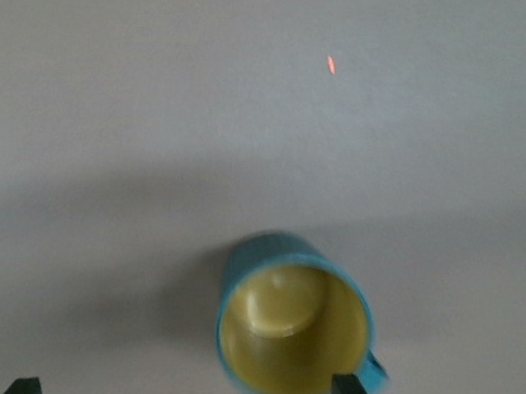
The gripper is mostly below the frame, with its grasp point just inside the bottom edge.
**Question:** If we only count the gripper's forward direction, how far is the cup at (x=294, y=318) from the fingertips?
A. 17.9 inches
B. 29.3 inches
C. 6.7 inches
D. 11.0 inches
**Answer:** C.

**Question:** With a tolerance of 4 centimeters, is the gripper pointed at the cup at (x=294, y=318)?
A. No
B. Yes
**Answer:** A.

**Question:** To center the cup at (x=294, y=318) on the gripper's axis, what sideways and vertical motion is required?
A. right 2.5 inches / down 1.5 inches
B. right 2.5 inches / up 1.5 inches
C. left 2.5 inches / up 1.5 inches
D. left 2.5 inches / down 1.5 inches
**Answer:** A.

